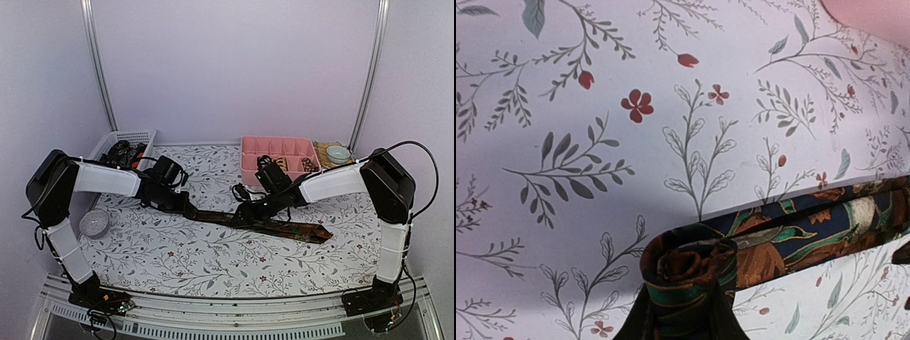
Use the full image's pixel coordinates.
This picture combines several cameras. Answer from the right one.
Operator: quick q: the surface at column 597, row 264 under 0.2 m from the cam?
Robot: Yes
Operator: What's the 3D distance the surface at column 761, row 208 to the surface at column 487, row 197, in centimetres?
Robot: 15.2 cm
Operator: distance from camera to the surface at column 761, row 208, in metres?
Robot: 0.132 m
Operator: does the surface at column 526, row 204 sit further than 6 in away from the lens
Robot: No
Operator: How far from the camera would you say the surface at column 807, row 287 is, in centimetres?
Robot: 14.2 cm
